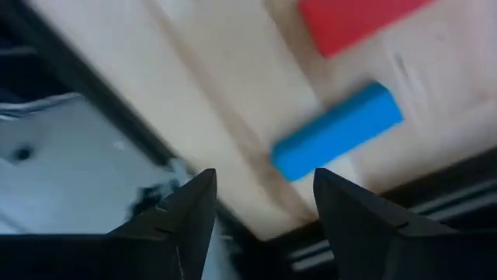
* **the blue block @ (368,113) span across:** 1.0 inches
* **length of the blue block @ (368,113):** 3.0 inches
